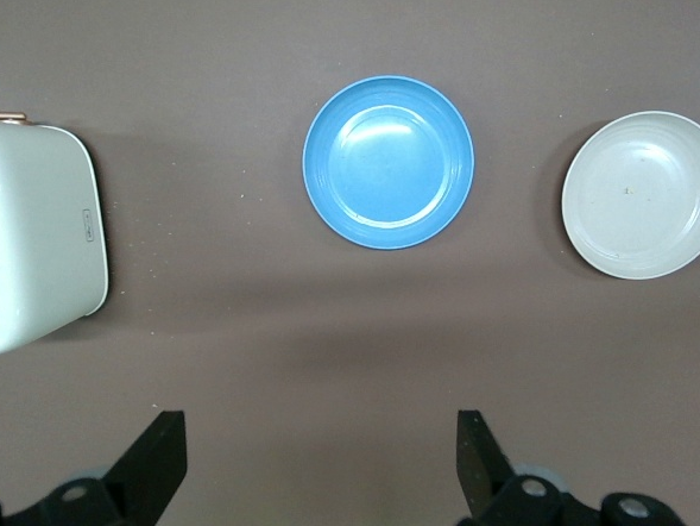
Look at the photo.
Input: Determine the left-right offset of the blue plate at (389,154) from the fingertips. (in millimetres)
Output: Maybe 54 millimetres to the right.
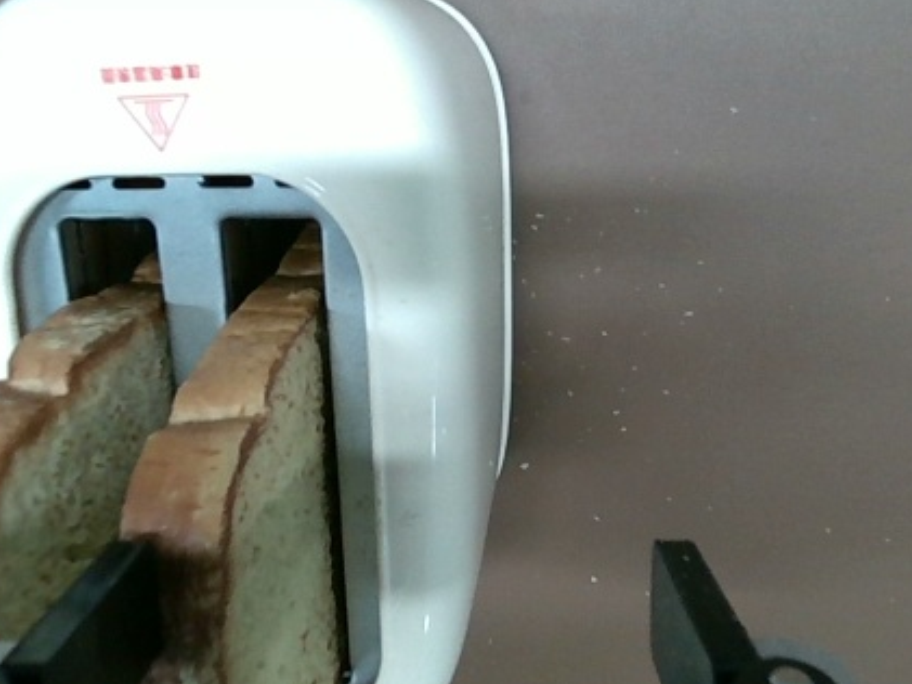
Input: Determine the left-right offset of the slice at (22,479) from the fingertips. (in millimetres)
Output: Maybe 72 millimetres to the left.
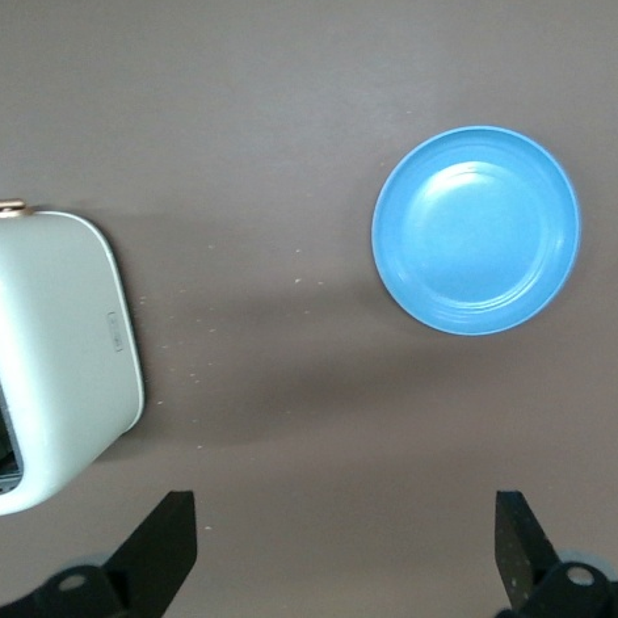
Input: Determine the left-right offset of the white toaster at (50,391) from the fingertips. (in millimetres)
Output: Maybe 237 millimetres to the left.
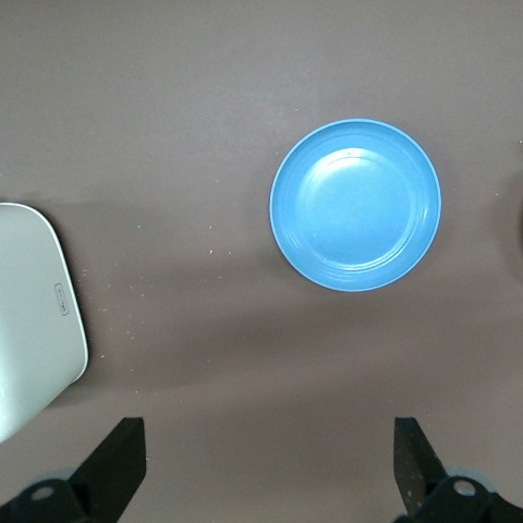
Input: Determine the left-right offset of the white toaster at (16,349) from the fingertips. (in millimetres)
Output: Maybe 255 millimetres to the left.
